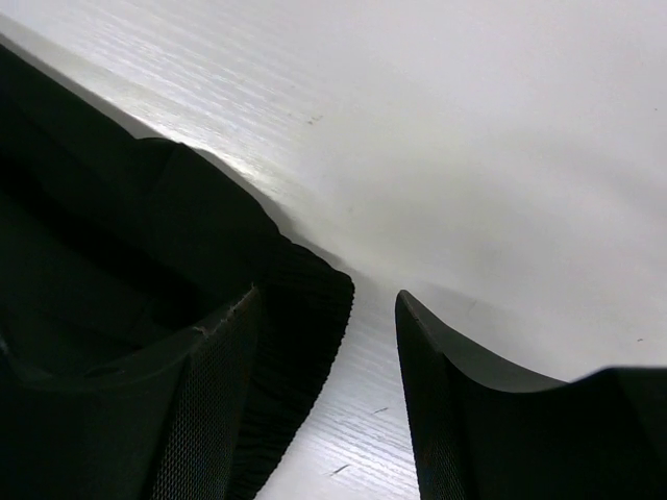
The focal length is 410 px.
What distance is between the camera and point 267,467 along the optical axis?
0.185m

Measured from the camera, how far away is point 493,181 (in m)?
0.187

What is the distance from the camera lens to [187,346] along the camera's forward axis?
9.1cm

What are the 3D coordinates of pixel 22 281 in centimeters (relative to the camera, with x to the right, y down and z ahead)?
(-12.5, 1.4, 15.8)

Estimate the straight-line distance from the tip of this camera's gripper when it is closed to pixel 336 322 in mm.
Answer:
37

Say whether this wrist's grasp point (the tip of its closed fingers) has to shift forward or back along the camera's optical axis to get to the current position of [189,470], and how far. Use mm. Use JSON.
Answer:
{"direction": "back", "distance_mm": 67}

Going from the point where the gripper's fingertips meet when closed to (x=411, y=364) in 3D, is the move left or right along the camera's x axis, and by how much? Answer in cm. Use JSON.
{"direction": "right", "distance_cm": 2.5}

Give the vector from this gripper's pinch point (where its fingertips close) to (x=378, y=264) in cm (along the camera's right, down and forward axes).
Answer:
(2.2, -1.1, 4.0)

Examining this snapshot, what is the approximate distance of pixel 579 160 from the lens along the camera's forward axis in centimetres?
18.8

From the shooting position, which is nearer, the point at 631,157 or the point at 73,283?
the point at 73,283

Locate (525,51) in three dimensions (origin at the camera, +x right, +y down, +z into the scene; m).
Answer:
(0.082, -0.088, 0.182)

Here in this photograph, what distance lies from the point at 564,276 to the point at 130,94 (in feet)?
0.703

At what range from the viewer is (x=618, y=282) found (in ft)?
0.643

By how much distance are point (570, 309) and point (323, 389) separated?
12.5 cm

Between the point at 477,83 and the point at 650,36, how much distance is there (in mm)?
82

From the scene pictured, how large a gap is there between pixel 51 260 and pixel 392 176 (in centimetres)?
14.5

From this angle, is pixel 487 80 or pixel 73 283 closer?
pixel 73 283

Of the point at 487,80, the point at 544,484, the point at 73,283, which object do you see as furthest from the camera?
the point at 487,80

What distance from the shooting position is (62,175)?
0.549 feet

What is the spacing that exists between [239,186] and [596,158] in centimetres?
16.4

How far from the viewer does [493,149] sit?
186 mm

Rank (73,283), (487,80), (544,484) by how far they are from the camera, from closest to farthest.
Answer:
(544,484), (73,283), (487,80)

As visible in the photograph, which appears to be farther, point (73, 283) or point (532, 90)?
point (532, 90)

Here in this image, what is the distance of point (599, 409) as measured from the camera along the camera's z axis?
0.117ft

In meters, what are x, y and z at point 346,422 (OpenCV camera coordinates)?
(0.002, 0.085, 0.197)

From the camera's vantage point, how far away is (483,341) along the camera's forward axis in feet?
0.643
